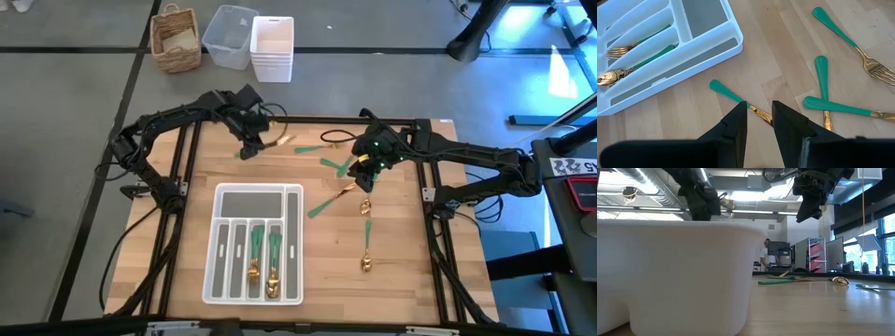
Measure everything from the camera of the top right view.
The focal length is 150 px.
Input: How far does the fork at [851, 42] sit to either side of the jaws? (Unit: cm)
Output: Right by 18.3 centimetres
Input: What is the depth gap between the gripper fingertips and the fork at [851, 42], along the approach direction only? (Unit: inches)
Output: 7.5 inches
